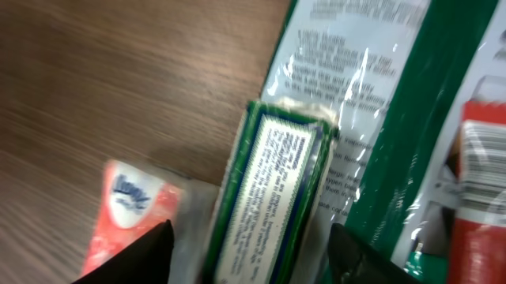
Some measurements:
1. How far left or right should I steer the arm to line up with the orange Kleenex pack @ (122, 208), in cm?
left: 6 centimeters
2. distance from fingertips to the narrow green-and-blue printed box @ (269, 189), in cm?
approximately 2 centimeters
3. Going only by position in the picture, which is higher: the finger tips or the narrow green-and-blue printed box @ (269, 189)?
the narrow green-and-blue printed box @ (269, 189)
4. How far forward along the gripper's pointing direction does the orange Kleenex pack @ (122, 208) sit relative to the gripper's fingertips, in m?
approximately 0.02 meters
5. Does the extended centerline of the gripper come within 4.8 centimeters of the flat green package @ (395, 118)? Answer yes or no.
no
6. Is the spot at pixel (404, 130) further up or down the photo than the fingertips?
up
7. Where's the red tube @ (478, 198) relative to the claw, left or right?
right
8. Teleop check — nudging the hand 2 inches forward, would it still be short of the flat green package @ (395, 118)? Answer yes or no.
no
